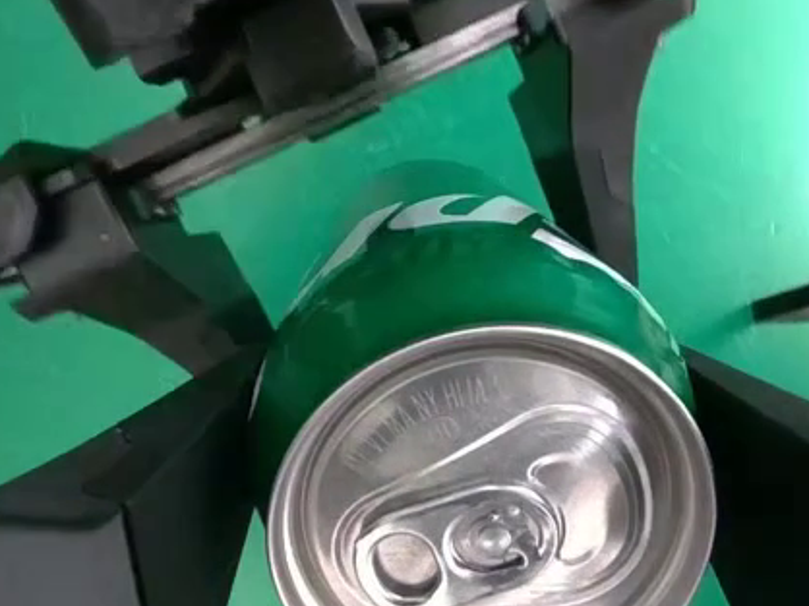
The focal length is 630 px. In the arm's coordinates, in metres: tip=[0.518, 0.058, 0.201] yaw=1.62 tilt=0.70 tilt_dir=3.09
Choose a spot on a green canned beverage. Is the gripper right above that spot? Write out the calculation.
Green canned beverage: pixel (484, 457)
Where the gripper would land: (478, 376)
Offset right in the image ≈ -0.004 m
Offset up in the image ≈ -0.015 m
Image right, in the arm's axes = (cos(yaw), sin(yaw)) = (cos(1.62), sin(1.62)) = (-0.049, 0.999)
Image up, in the arm's axes = (-sin(yaw), cos(yaw)) = (-0.999, -0.049)
Move = offset right × image right + offset up × image up = -0.004 × (-0.049, 0.999) + (-0.015) × (-0.999, -0.049) = (0.015, -0.003) m
Goal = tip + move = (0.518, 0.058) + (0.015, -0.003) = (0.533, 0.055) m
Length of the move = √(0.015² + (-0.003)²) = 0.015 m
Lined up (within 0.02 m)? 0.015 < 0.02, so yes
